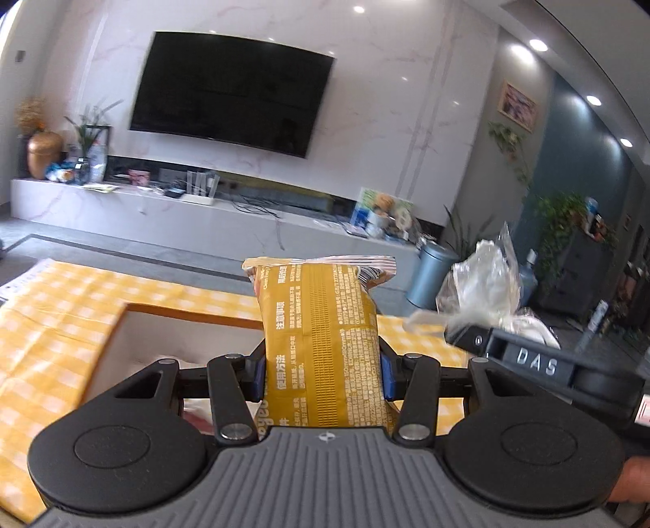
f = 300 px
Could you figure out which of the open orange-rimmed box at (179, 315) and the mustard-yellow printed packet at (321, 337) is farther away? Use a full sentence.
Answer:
From the camera's viewpoint, the farther of the open orange-rimmed box at (179, 315) and the mustard-yellow printed packet at (321, 337) is the open orange-rimmed box.
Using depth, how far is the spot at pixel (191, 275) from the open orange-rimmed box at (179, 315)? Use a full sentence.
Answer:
The open orange-rimmed box at (179, 315) lies at a distance from the spot at pixel (191, 275) of about 1.18 meters.
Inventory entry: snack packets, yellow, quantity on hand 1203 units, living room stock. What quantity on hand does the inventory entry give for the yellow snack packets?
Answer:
The entry gives 1203 units on hand.
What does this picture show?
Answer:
A black gripper holds a yellow printed packet above a table with a checked cloth, in a living room with a wall-mounted television.
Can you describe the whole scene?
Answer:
In the foreground, a black gripper holds a packet over a table covered with a yellow and white checked cloth, where there is also an open box. Behind it, a large dark screen hangs on a pale marbled wall above a long low ledge holding vases and small items. To the right are a clear plastic bag, a blue-grey bin and some green plants.
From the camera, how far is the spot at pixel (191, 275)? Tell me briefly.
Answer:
The spot at pixel (191, 275) sits 1.44 meters from the camera.
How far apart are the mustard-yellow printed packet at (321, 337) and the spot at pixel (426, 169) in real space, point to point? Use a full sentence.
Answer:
The real-world distance between the mustard-yellow printed packet at (321, 337) and the spot at pixel (426, 169) is approximately 2.08 meters.
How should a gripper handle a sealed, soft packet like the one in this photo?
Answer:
Squeeze it gently and evenly so that it doesn't burst or crush what's inside.
